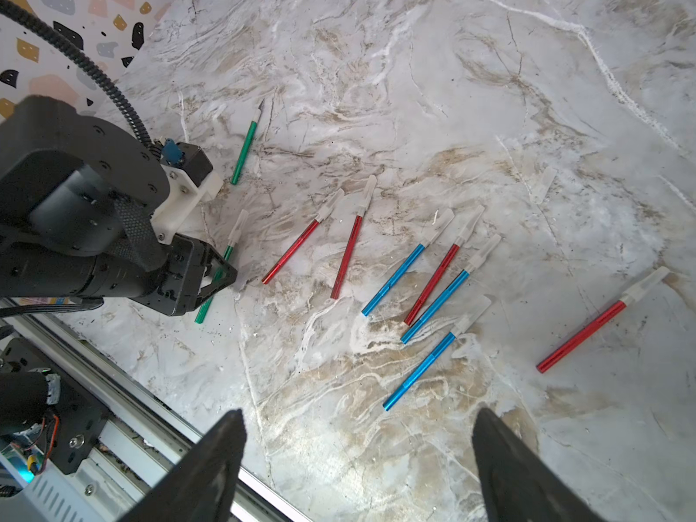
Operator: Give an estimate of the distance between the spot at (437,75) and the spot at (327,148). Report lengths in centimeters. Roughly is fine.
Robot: 17
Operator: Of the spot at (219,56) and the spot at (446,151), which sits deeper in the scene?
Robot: spot at (219,56)
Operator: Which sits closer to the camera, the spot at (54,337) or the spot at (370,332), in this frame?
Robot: spot at (370,332)
